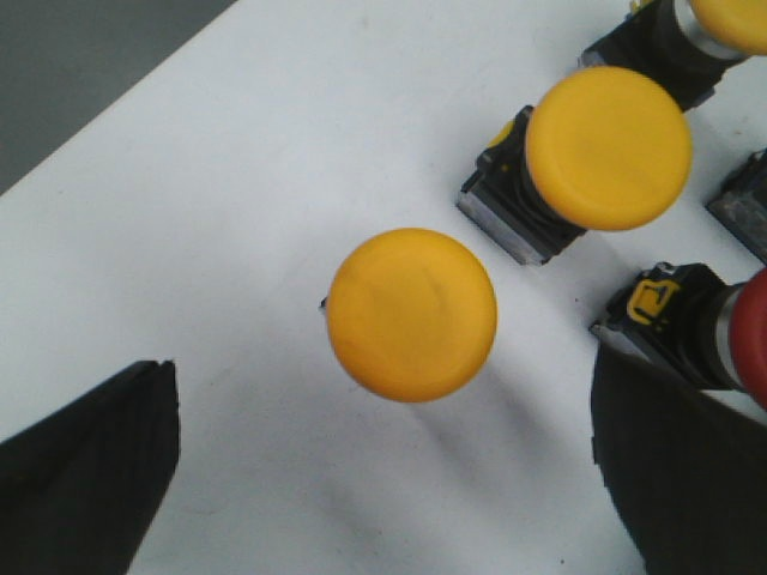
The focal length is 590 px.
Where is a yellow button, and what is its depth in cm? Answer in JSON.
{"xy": [414, 314], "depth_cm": 12.8}
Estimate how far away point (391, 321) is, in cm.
12.7
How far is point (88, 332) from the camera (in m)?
0.19
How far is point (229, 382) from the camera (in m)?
0.20
